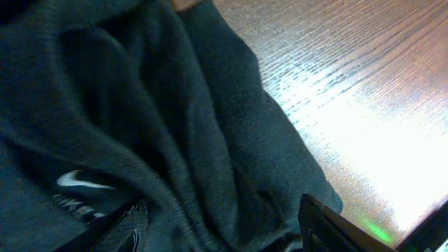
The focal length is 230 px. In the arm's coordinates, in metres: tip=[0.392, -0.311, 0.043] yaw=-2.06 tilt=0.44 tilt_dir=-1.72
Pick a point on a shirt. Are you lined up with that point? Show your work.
Shirt: pixel (175, 126)
Spot straight below the gripper: (200, 174)
Gap right in the image ≈ -0.011 m
Gap up in the image ≈ 0.026 m
Image right, in the arm's axes = (cos(yaw), sin(yaw)) = (cos(-2.06), sin(-2.06)) = (-0.470, -0.883)
Image up, in the arm's axes = (-sin(yaw), cos(yaw)) = (0.883, -0.470)
Move = gap right × image right + gap up × image up = -0.011 × (-0.470, -0.883) + 0.026 × (0.883, -0.470) = (0.028, -0.003) m
New position = tip + move = (0.392, -0.311) + (0.028, -0.003) = (0.420, -0.314) m
Length of the move = √(0.028² + (-0.003)²) = 0.028 m
Lined up (within 0.02 m)? 0.028 ≥ 0.02, so no
